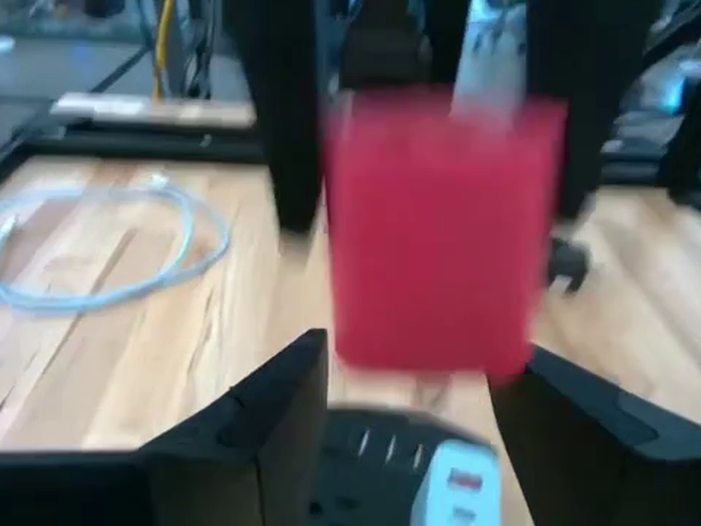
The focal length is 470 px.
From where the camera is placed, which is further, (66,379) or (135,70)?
(135,70)

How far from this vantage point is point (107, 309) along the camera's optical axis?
34.5 cm

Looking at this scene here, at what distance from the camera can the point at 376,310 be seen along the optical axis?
80 millimetres

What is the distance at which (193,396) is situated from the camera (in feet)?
0.960

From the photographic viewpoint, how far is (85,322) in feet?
1.099

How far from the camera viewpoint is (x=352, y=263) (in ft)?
0.254

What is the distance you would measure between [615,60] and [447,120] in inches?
1.01

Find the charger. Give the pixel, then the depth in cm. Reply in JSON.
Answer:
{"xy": [457, 490], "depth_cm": 18.5}

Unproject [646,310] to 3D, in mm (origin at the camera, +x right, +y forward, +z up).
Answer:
(249, 386, -40)

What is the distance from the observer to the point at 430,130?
0.067m

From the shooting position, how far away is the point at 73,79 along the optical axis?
2898 millimetres

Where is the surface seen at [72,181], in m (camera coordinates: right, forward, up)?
(-0.278, 0.481, 0.081)

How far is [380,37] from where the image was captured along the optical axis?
1.582 feet

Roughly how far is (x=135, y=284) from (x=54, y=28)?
304.5 centimetres

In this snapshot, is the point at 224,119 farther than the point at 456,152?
Yes

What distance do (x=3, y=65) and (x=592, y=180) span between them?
3.820m

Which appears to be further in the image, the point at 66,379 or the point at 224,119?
the point at 224,119

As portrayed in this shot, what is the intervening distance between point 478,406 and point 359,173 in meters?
0.265
